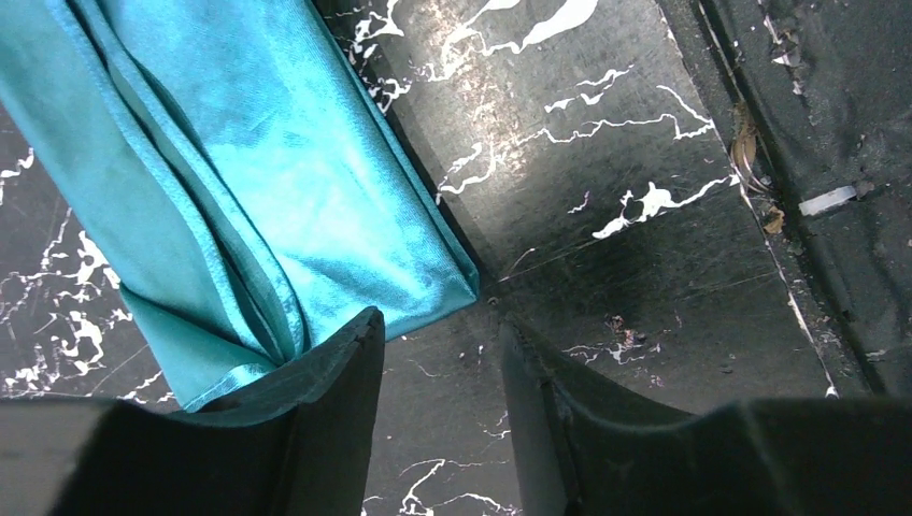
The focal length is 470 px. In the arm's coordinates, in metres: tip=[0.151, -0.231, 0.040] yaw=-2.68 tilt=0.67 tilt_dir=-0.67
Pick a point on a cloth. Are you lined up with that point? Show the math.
Cloth: pixel (191, 108)
Where the gripper would land, going straight down: (456, 299)
Offset right in the picture ≈ -0.118 m
Offset up in the picture ≈ 0.066 m
Picture right, in the arm's axes = (cos(yaw), sin(yaw)) = (cos(-2.68), sin(-2.68)) = (-0.895, -0.445)
Picture up, in the arm's axes = (-sin(yaw), cos(yaw)) = (0.445, -0.895)
Move = offset right × picture right + offset up × picture up = -0.118 × (-0.895, -0.445) + 0.066 × (0.445, -0.895) = (0.135, -0.007) m
Target = tip + move = (0.151, -0.231) + (0.135, -0.007) = (0.286, -0.238) m
Distance to move = √(0.135² + (-0.007)²) = 0.135 m
Lined up (within 0.02 m)? 0.135 ≥ 0.02, so no
